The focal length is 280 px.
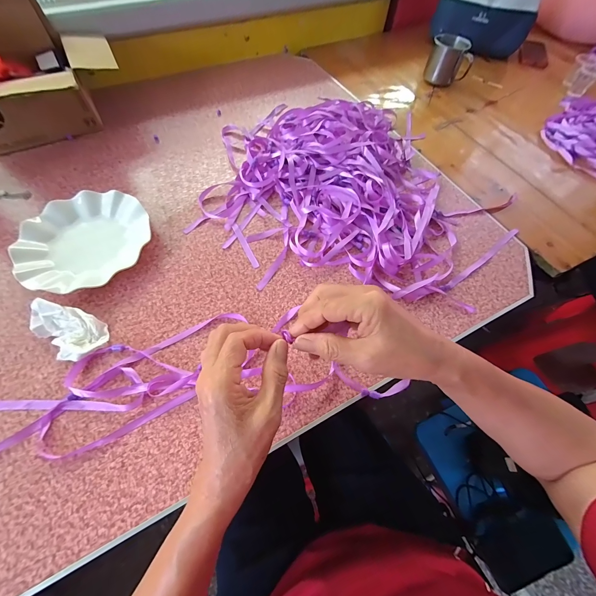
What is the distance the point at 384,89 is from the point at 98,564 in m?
1.558

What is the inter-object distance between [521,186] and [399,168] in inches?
8.99

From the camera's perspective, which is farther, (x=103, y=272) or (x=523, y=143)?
(x=523, y=143)

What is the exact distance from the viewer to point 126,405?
1.084 ft

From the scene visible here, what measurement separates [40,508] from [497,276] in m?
0.637

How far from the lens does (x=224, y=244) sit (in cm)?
44.8

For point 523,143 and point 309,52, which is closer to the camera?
point 523,143

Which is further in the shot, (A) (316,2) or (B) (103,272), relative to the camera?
(A) (316,2)

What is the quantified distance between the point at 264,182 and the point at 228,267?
0.175 metres

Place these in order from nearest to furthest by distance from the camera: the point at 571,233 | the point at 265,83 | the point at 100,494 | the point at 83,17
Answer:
the point at 100,494 → the point at 571,233 → the point at 83,17 → the point at 265,83

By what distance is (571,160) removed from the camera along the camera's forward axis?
58.1cm

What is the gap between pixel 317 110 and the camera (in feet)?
1.884

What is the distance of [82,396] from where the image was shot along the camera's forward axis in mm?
325

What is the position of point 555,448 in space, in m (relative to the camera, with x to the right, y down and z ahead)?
(0.244, 0.143, 0.270)

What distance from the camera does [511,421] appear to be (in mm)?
273

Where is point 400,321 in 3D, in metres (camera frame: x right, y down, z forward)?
(0.082, 0.019, 0.229)

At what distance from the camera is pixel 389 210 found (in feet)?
1.538

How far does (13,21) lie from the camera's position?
486 mm

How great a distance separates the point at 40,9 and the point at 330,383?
80.9cm

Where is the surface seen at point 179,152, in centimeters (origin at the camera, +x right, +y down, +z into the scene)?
(-23.1, -28.3, 54.7)

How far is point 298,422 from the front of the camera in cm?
33.0

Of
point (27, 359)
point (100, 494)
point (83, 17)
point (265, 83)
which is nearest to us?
point (100, 494)

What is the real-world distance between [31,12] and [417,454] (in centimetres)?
116.1
